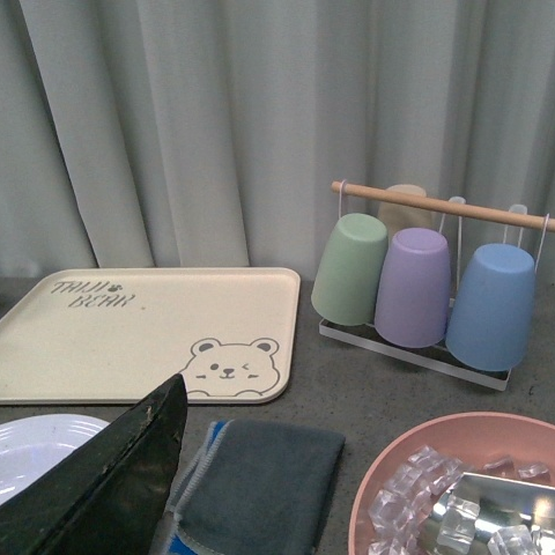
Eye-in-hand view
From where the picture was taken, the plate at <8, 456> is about 40 cm away.
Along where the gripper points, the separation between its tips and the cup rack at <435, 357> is 32 cm.
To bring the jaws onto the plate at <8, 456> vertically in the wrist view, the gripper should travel 26 cm down.
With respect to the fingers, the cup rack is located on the right.
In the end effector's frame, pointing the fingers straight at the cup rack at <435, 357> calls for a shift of 11 cm right and 26 cm down.
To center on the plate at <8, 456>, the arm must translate left.
